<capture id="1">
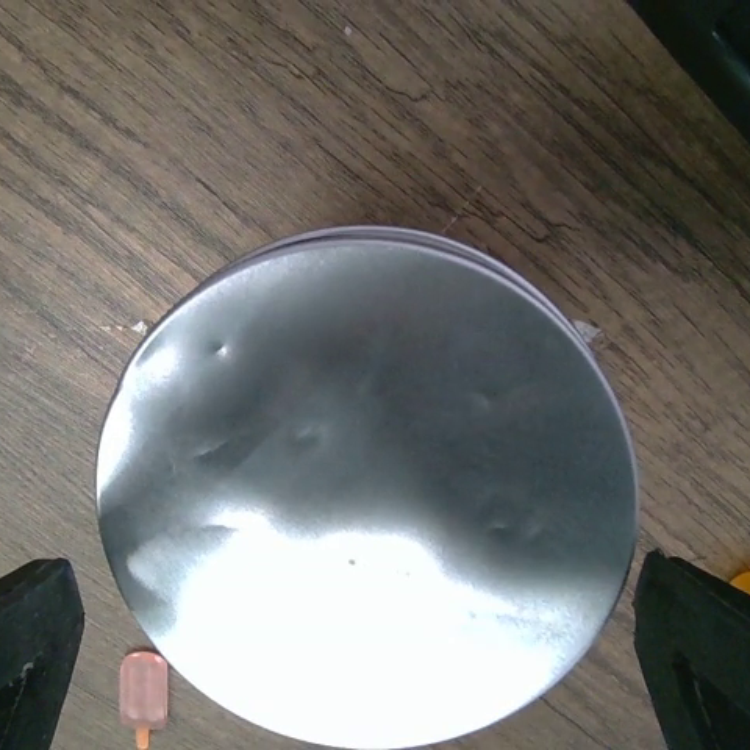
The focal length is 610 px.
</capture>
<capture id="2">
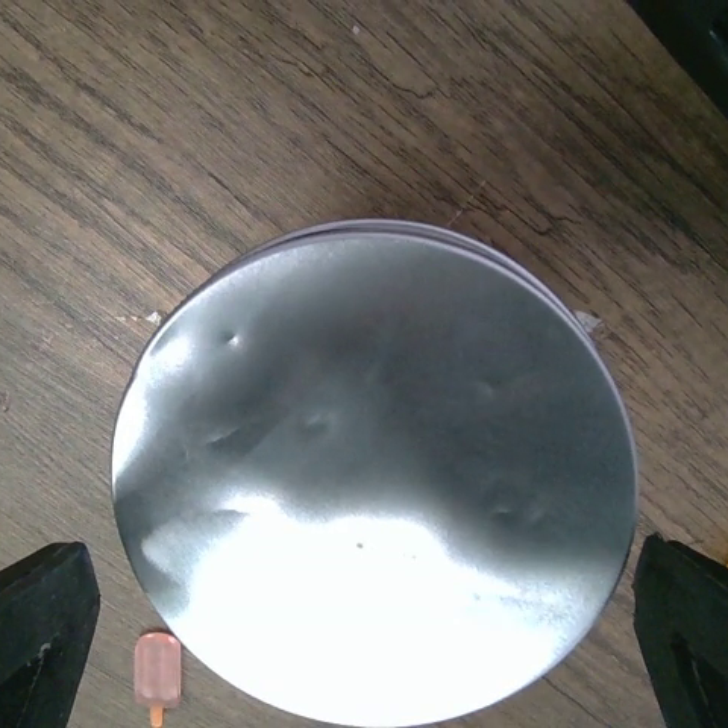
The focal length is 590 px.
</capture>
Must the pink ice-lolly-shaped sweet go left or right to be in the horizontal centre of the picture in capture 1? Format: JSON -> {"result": "right"}
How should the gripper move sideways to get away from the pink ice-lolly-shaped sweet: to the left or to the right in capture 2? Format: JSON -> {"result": "right"}
